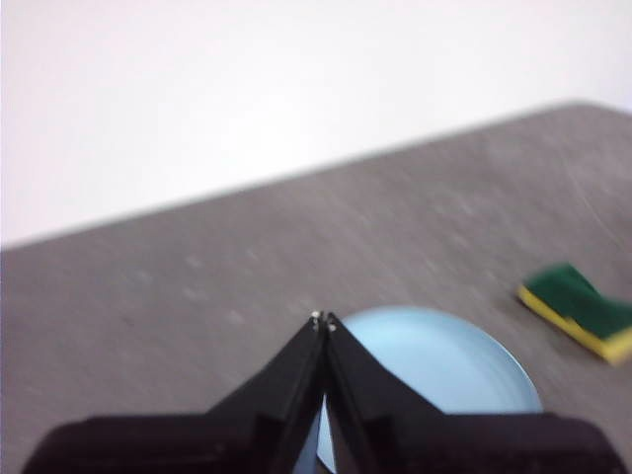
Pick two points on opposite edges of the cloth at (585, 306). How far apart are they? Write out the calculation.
True size ≈ 5.3 cm
Edges: (567, 333), (596, 290)
Size in the image = √((596 − 567)² + (333 − 290)²) = 52 px
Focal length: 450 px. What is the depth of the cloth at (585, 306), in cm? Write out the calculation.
Depth = focal length × true size ÷ size in the image = 450 × 5.3 ÷ 52 = 45.9 cm
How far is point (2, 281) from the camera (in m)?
0.625
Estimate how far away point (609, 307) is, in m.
0.434
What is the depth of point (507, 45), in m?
0.914
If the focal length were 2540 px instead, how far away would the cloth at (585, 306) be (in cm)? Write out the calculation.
Depth = focal length × true size ÷ size in the image = 2540 × 5.3 ÷ 52 = 258.9 cm
